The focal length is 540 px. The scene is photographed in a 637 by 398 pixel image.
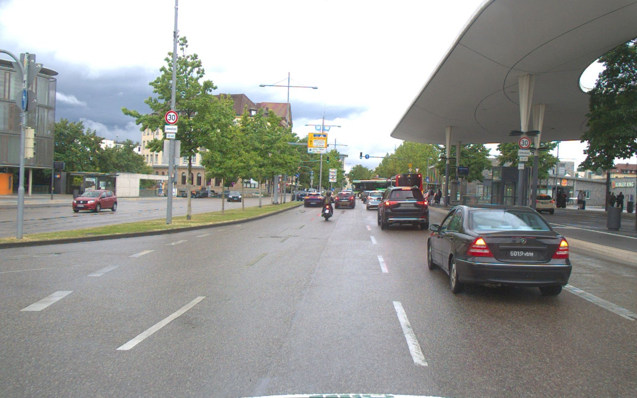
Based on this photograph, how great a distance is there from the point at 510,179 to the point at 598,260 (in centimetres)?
2595

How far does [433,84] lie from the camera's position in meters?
32.9

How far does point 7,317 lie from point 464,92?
99.0 ft

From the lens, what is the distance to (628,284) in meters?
9.76

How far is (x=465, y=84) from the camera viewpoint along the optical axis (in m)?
31.0

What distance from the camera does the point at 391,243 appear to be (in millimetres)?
17035

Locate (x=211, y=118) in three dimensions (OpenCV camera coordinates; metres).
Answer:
(-5.26, -3.45, 25.01)

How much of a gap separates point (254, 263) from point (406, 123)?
136ft

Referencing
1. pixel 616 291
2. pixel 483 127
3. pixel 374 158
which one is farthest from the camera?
pixel 374 158

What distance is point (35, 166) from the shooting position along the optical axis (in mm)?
59382

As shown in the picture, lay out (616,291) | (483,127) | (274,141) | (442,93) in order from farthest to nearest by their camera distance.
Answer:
1. (483,127)
2. (274,141)
3. (442,93)
4. (616,291)

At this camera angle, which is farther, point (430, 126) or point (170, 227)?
point (430, 126)

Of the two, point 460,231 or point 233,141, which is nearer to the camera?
point 460,231

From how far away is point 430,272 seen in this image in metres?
11.1

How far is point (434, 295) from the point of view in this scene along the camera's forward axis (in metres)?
8.54

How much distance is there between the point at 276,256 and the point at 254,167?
82.1ft

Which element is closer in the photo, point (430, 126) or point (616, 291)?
point (616, 291)

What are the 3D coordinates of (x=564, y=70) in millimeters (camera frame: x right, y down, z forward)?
(12115, -6002, 26999)

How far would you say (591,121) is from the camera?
23.9 m

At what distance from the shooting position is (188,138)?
2593 centimetres

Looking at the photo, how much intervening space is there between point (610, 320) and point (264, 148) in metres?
38.5

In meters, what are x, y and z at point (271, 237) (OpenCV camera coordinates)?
(-1.83, 1.41, 18.85)

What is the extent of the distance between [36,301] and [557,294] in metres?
7.72
